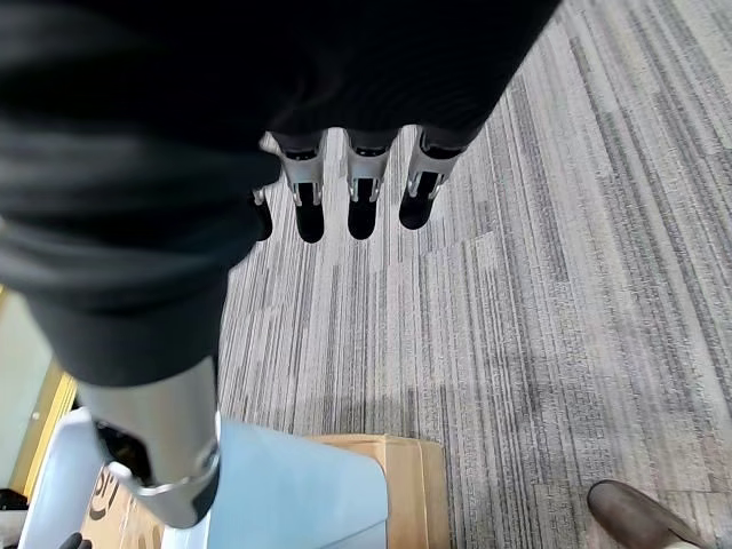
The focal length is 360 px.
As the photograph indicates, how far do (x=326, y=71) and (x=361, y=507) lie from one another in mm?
445

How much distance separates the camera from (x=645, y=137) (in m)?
0.617

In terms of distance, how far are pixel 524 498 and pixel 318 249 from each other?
0.704 meters

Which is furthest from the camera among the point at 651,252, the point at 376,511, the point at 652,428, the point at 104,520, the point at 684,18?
the point at 684,18

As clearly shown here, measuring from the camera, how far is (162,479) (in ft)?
0.271

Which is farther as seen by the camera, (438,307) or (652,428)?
(438,307)

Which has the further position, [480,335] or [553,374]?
[480,335]

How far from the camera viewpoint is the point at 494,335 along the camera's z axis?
2.098 ft

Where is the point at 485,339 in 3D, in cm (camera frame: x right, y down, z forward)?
(24.5, 8.4, 64.6)

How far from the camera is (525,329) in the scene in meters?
0.615

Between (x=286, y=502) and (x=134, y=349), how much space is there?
0.310m

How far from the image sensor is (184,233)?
6.0cm

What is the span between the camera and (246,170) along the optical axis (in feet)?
0.209

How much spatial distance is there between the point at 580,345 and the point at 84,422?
70.8 centimetres

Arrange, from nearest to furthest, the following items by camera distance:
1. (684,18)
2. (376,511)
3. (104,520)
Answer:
(104,520), (376,511), (684,18)

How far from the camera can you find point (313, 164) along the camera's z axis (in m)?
0.148

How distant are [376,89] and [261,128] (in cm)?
2.6

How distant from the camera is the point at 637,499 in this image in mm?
438

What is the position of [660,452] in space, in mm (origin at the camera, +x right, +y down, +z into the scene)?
(410, 211, 473)

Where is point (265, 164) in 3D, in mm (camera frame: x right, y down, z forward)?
(-15, -24, 67)

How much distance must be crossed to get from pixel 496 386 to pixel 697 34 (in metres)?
0.722

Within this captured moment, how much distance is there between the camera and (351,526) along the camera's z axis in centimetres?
38.8
